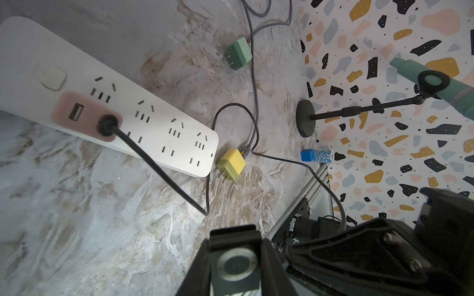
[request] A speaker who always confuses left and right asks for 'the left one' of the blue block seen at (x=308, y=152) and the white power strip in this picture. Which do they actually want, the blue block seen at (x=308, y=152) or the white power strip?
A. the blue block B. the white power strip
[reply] A. the blue block
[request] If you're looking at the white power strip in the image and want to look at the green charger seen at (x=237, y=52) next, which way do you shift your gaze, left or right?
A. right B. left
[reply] A. right
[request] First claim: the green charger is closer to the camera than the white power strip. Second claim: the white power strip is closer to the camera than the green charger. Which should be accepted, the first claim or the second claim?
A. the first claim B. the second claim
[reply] B. the second claim
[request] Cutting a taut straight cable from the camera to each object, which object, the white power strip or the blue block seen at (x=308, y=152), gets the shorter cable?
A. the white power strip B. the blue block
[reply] A. the white power strip
